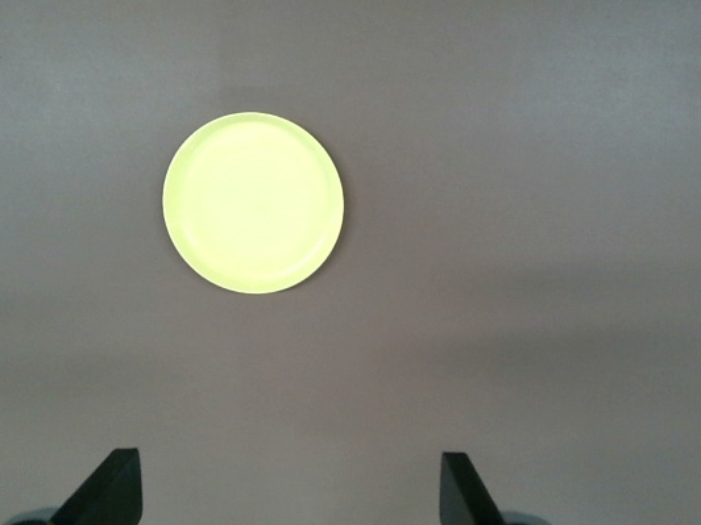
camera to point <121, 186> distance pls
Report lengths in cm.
52.7

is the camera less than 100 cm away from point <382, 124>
Yes.

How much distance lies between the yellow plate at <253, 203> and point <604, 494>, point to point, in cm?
54.5

